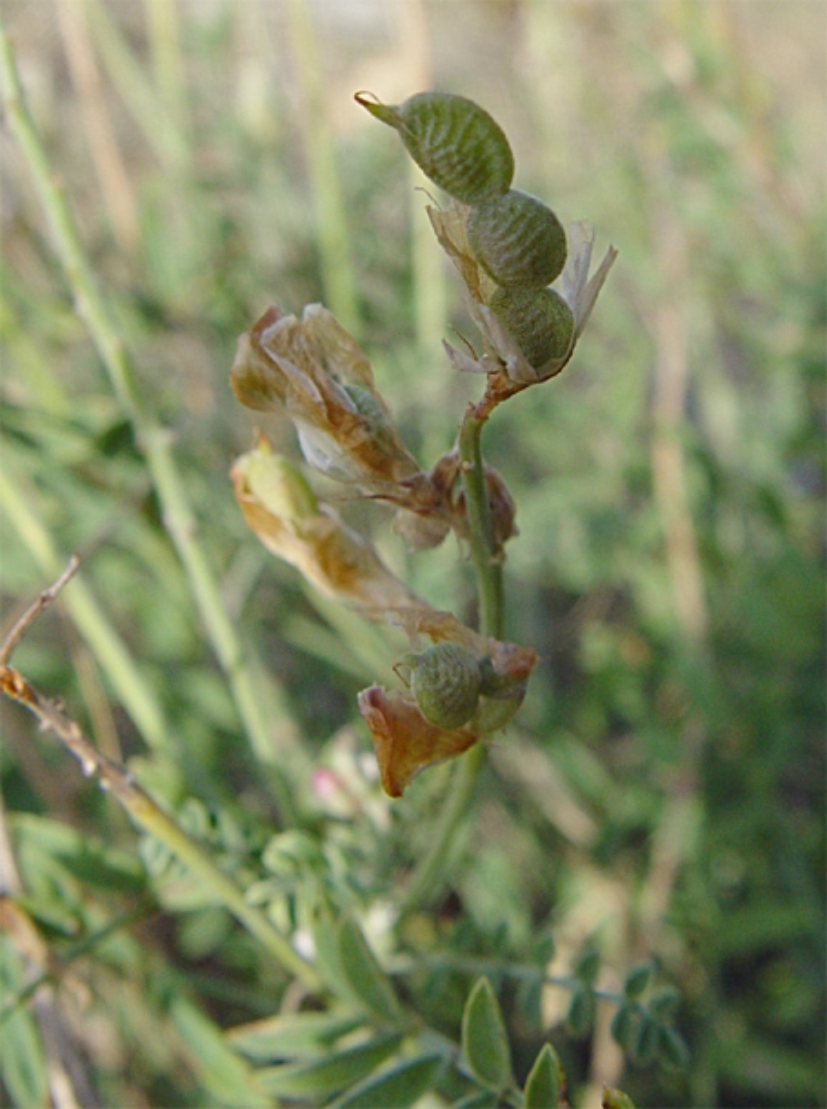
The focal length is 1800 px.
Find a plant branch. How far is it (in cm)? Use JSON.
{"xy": [488, 626], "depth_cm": 8.4}
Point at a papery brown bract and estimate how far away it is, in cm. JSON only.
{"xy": [335, 409], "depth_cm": 8.0}
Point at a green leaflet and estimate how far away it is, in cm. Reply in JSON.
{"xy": [329, 1069], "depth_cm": 9.5}
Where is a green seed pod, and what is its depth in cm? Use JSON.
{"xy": [451, 142], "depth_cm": 6.9}
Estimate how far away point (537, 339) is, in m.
0.07
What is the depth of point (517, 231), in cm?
7.0
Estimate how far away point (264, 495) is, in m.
0.09
